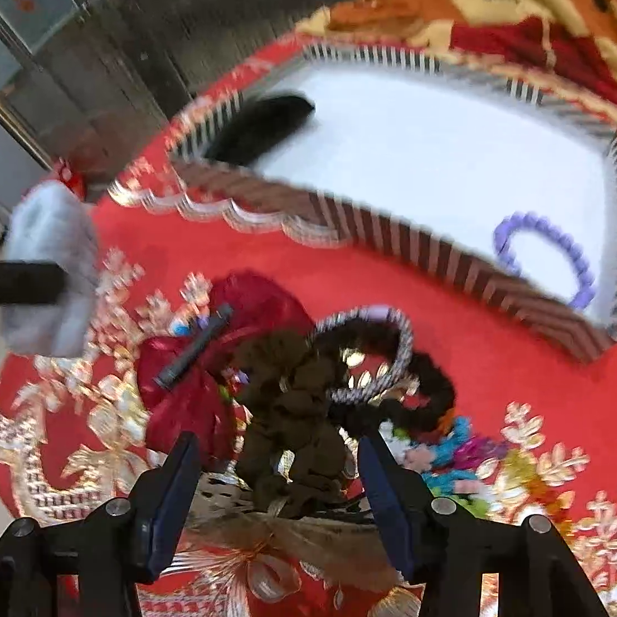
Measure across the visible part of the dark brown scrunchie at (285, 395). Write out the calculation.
Real size ≈ 8.1 cm
Edge pixels: (289, 331), (292, 517)
Size in pixels = sqrt((292 - 289)^2 + (517 - 331)^2) = 186 px
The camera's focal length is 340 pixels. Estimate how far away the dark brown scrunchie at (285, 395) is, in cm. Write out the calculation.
Distance = focal length * real size / size in pixels = 340 * 8.1 / 186 = 14.8 cm
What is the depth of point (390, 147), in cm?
21.6
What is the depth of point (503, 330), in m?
0.151
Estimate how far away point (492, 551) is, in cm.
6.0
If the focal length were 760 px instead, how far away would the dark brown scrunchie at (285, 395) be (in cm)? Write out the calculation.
Distance = focal length * real size / size in pixels = 760 * 8.1 / 186 = 33.1 cm
